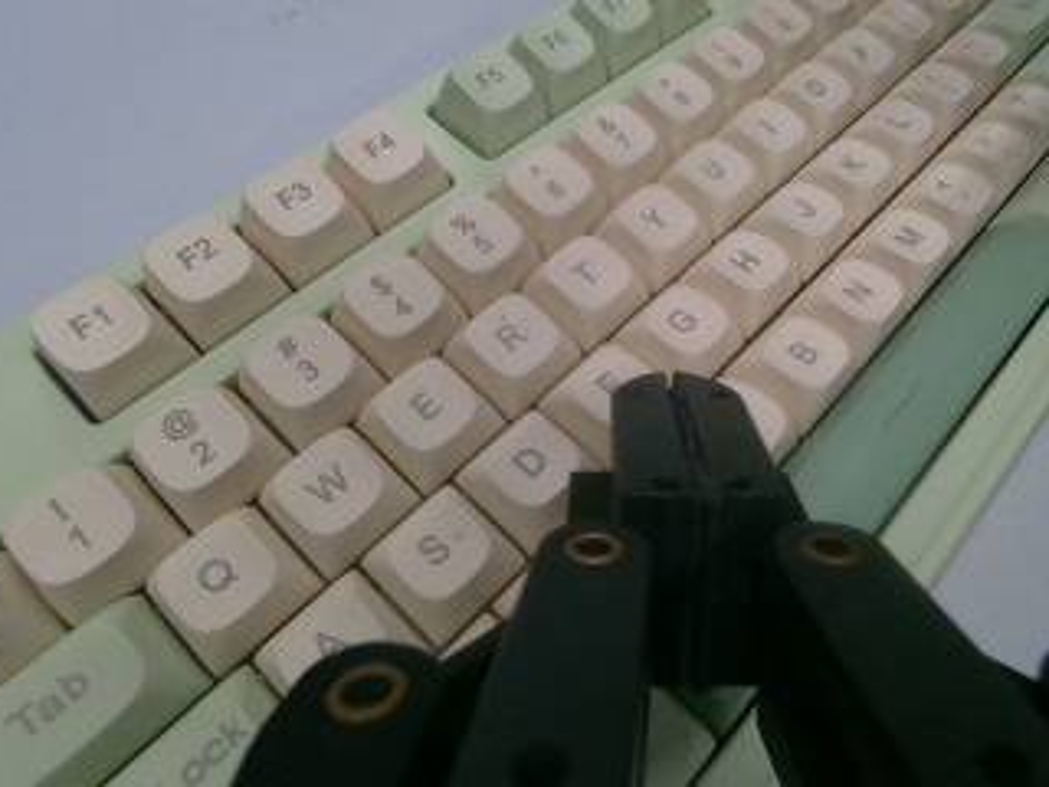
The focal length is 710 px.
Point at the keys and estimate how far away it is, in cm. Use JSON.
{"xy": [391, 309], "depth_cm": 11.9}
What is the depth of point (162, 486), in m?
0.10
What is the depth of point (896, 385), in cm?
12.3
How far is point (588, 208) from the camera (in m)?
0.14
